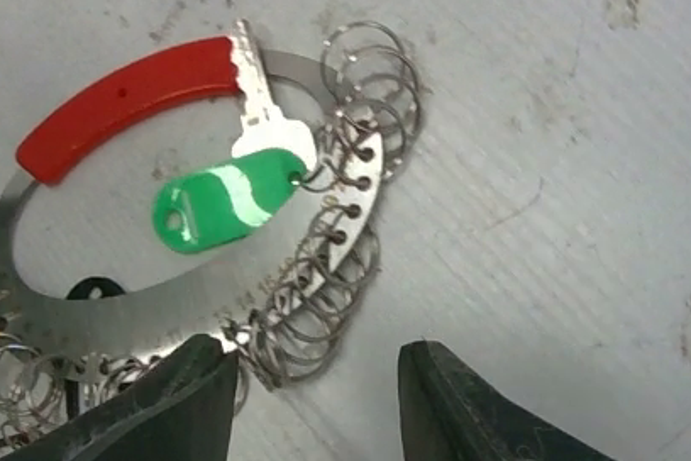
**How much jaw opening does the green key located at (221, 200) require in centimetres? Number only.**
2.2

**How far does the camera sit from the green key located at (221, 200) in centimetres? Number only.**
21.2

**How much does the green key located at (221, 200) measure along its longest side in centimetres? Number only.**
4.6

